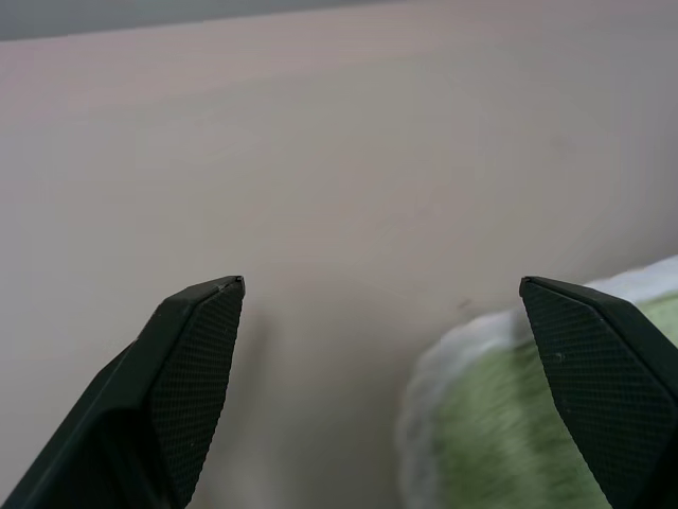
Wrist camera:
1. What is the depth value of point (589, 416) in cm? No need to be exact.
Roughly 7 cm.
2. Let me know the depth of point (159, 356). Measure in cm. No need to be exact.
6 cm from the camera.
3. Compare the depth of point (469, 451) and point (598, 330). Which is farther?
Point (469, 451) is deeper.
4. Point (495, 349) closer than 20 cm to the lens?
Yes.
